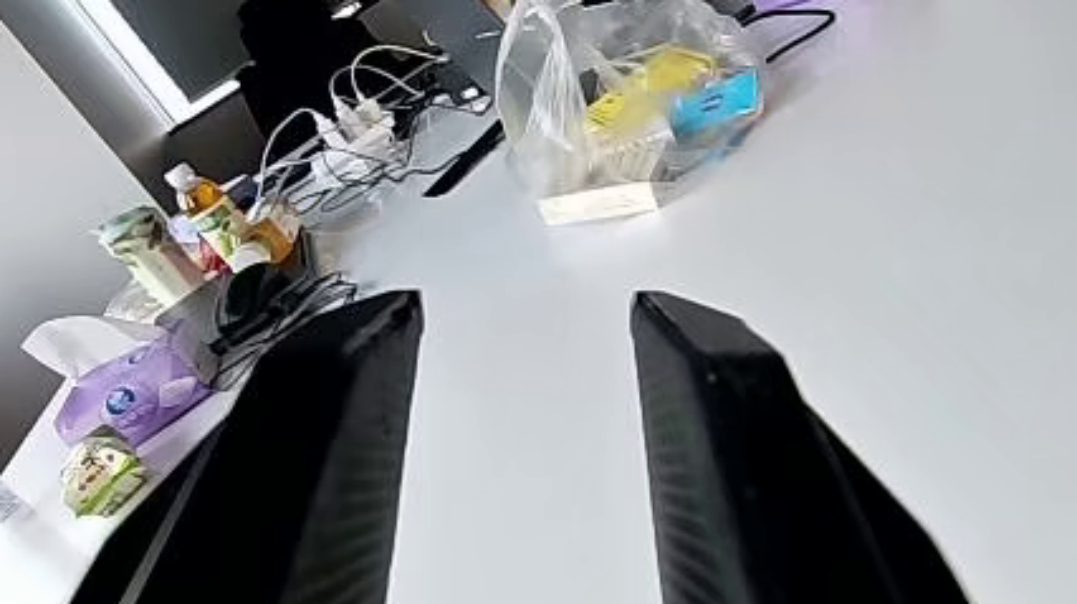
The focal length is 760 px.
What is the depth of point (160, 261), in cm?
94.8
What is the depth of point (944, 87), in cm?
45.3
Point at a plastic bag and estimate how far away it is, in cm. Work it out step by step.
Position in the image: (625, 92)
Edge pixels: (499, 97), (762, 97)
Apparent size = 762 - 499 = 263 px
True size: about 18.7 cm
Distance = focal length * true size / apparent size = 760 * 18.7 / 263 = 54.0 cm
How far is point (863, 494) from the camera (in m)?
0.063
